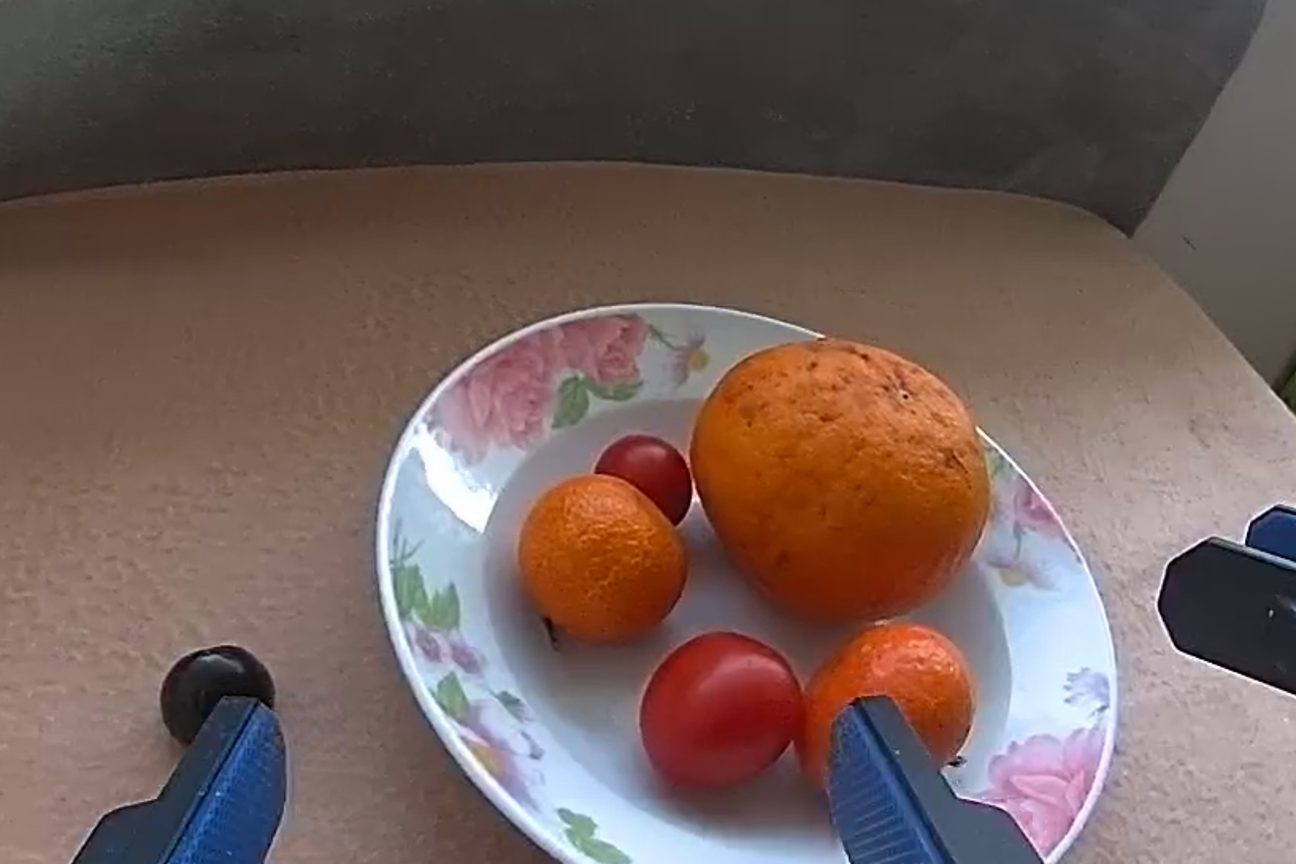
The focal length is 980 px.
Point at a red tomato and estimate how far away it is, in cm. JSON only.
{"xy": [720, 709], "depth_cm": 18.5}
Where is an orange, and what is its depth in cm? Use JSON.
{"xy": [844, 481], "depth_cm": 19.9}
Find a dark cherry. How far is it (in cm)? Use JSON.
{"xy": [227, 666], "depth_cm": 17.9}
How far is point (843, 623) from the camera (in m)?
0.220
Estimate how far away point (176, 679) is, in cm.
17.7
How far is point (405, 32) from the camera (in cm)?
27.0
